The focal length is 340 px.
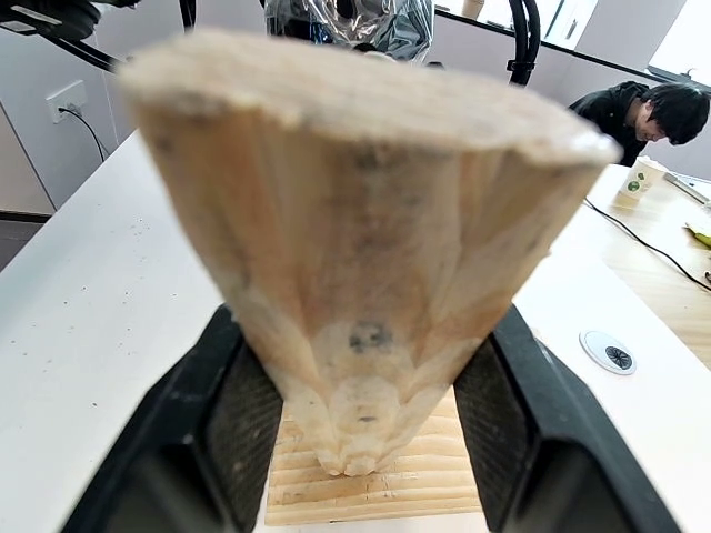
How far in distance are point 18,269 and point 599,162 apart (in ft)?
1.280

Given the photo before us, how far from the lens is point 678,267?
52.2 cm

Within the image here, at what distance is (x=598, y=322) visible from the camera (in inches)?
14.37

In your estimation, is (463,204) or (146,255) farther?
(146,255)

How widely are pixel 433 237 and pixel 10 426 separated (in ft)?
0.898

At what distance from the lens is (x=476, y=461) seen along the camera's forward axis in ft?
0.222

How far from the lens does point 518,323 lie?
65mm

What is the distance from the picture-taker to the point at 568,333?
0.345 metres

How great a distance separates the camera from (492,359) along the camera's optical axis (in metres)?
0.061

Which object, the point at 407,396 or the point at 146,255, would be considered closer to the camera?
the point at 407,396

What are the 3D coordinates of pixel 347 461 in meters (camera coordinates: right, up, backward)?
(-0.005, -0.057, -0.102)

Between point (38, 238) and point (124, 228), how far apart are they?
0.222ft

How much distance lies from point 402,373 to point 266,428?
3.0 cm

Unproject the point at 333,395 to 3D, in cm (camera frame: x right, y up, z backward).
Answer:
(-0.6, -2.5, -6.9)

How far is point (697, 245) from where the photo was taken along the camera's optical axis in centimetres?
59.9

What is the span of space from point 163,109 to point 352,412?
64mm

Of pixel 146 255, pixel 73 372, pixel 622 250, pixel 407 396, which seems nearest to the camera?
pixel 407 396

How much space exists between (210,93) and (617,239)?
67.3 cm

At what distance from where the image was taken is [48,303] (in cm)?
25.6

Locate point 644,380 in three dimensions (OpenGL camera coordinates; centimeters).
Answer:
(26.2, -9.9, -31.4)

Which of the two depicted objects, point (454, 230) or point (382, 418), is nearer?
point (454, 230)

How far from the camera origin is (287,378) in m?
0.068

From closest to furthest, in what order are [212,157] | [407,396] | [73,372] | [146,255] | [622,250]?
[212,157]
[407,396]
[73,372]
[146,255]
[622,250]
